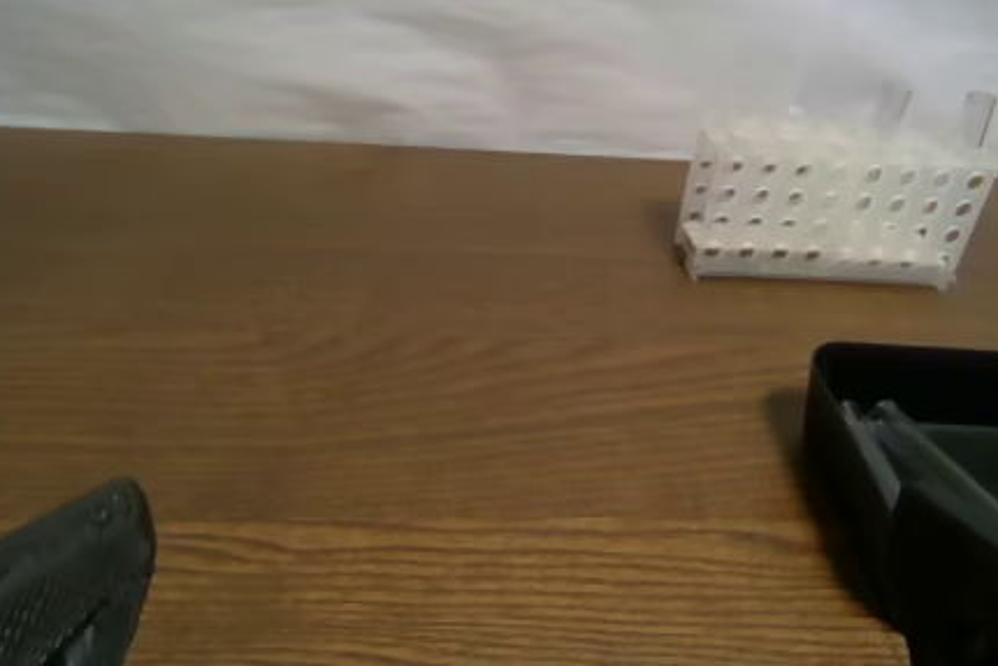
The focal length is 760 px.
> Please check if the rack at (836, 200)'s width goes beyond 20 cm. Reply YES or NO.
NO
> What's the real length of the rack at (836, 200), longest dimension? Reply in plain English.
Looks like 18.8 cm.
> I'd like the distance from the camera to the rack at (836, 200). Reply in plain English.
The depth is 46.7 cm.
